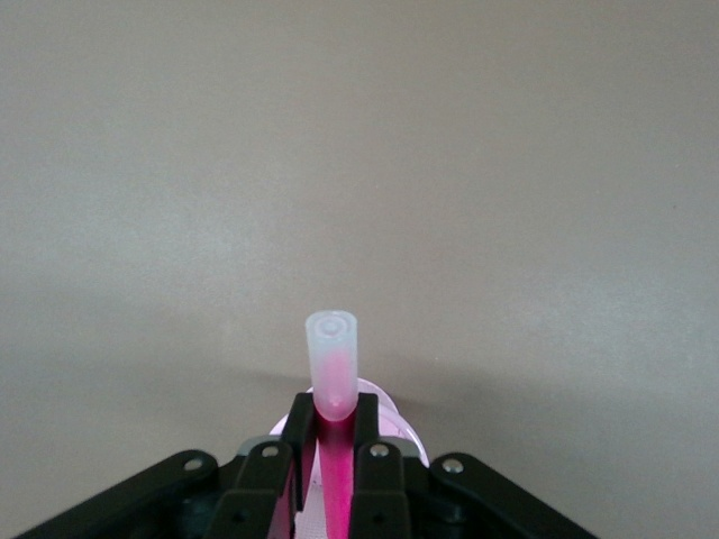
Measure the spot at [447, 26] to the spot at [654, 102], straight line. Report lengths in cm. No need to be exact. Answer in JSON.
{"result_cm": 18}
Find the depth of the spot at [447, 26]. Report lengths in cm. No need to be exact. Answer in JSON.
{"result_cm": 35}
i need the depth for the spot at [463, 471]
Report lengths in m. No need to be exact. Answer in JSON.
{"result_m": 0.11}
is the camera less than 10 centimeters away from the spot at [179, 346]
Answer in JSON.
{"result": false}
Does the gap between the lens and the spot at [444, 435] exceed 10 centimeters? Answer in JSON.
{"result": true}
